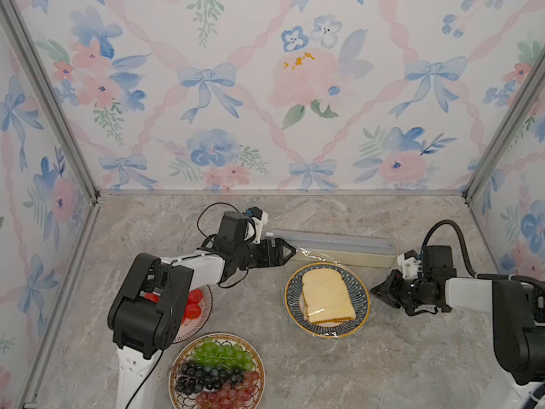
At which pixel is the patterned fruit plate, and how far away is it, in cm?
(187, 405), 82.7 cm
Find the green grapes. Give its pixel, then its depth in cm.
(209, 351), 87.4 cm
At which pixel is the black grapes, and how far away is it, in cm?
(192, 377), 83.3 cm
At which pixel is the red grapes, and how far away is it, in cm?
(213, 402), 80.7 cm
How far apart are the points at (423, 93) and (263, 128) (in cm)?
42.5
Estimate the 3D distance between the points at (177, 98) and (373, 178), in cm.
63.2
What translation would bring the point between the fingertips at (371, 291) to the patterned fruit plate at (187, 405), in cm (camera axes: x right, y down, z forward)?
-43.6, 21.0, -18.5
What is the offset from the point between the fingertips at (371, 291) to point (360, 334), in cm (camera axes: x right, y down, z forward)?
-4.6, 9.2, -6.9
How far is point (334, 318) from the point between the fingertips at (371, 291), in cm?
14.9
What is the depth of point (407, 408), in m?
0.840
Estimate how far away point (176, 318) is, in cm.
59.1
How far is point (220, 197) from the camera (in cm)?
123.3
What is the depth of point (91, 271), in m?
1.058
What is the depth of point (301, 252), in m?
1.030
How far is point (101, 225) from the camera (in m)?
1.167
